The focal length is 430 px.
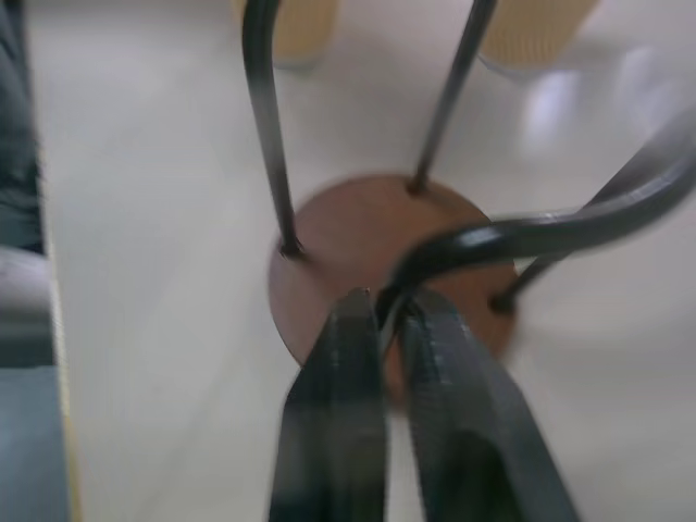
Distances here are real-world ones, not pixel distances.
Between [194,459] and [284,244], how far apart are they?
90mm

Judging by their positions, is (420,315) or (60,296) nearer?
(420,315)

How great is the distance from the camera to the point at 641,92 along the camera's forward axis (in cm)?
26.0

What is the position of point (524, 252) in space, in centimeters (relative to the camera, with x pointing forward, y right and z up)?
(6.6, 2.8, 0.1)

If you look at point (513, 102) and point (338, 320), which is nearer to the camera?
point (338, 320)

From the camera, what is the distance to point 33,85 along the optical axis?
0.23m

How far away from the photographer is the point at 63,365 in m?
0.17

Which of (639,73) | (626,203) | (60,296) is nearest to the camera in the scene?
(626,203)

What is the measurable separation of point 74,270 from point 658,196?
0.21 metres

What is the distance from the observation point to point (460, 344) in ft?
0.23

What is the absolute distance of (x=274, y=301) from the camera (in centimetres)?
17.8

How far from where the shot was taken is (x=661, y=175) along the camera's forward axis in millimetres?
64

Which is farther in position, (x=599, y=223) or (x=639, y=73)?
(x=639, y=73)

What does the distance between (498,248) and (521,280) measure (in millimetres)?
109

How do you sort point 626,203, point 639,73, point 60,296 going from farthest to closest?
point 639,73
point 60,296
point 626,203

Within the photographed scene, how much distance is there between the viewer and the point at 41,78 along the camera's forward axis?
0.775 feet

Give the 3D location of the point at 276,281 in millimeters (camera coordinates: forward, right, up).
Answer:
(182, -28, -9)

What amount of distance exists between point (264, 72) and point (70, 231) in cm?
15.7

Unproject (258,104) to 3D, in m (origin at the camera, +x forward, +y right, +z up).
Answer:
(0.098, -0.019, 0.036)

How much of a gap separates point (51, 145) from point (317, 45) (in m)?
0.15

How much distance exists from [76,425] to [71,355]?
29mm

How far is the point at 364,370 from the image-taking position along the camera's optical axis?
6.4 centimetres

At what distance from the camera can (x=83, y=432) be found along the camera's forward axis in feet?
0.53
